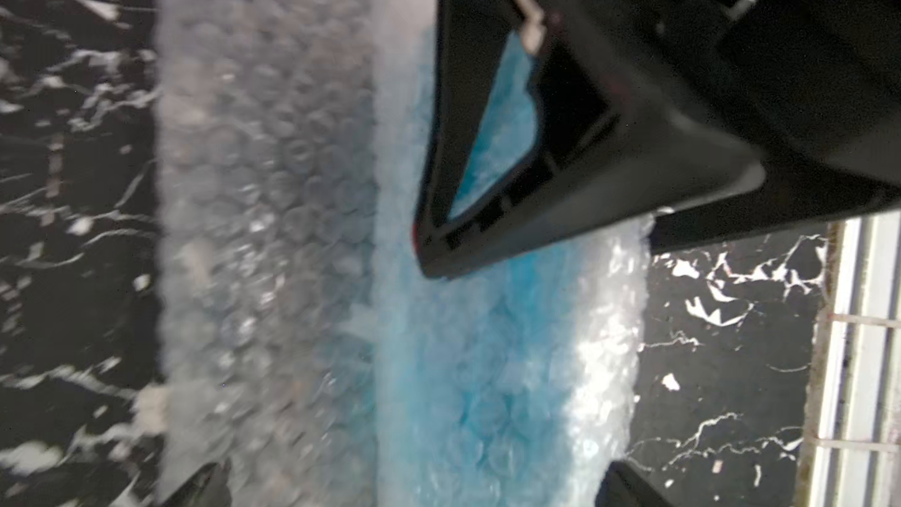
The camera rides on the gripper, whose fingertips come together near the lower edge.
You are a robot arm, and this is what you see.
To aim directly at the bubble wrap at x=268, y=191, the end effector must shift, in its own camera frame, up.
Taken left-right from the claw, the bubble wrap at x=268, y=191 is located 5.0 centimetres left.
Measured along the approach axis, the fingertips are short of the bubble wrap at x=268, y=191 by 7.1 centimetres.
